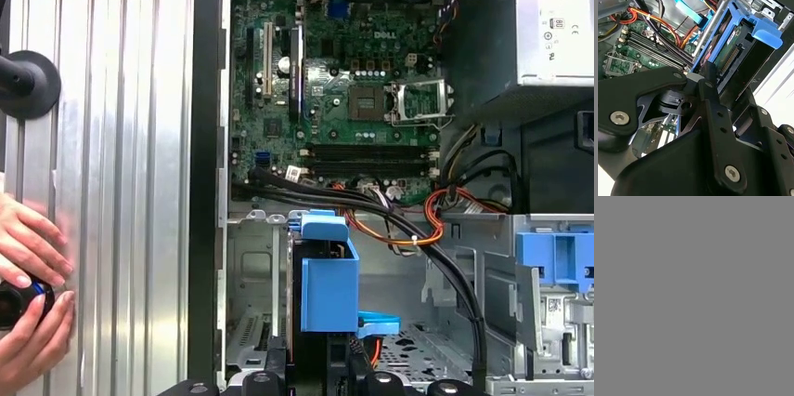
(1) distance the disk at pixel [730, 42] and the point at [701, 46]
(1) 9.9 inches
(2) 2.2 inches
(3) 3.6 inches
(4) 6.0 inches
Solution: 4
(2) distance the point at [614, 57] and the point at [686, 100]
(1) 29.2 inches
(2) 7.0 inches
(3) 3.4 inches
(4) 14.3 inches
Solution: 4
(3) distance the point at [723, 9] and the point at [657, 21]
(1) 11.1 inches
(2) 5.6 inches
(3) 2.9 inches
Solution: 2
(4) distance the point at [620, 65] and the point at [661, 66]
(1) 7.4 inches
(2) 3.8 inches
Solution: 2
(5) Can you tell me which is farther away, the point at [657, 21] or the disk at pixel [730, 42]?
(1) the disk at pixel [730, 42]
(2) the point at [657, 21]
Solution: 2
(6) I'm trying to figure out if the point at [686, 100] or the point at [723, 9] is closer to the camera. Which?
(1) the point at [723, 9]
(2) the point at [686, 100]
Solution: 2
